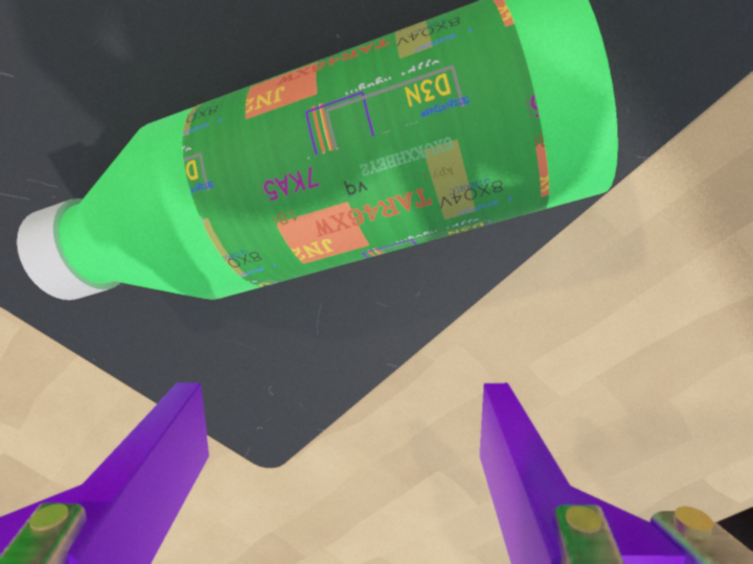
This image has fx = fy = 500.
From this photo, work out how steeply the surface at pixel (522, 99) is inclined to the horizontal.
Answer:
around 15 deg
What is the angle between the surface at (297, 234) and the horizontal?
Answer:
around 15 deg
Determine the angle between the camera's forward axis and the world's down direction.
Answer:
around 29 deg
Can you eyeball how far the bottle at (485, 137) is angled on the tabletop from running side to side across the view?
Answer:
around 19 deg
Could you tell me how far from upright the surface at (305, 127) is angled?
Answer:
around 55 deg
